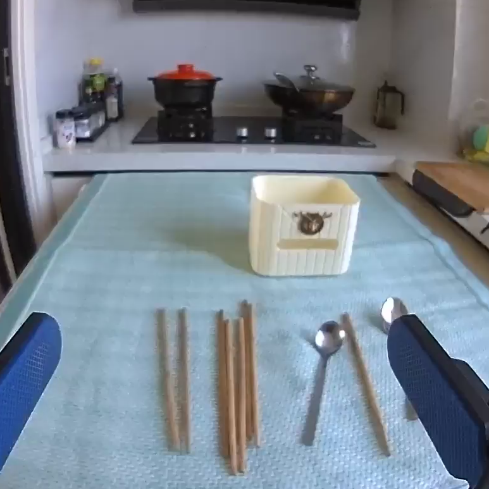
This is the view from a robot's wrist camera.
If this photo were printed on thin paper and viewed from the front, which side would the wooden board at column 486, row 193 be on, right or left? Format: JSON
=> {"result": "right"}
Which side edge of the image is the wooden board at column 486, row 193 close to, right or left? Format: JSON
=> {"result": "right"}
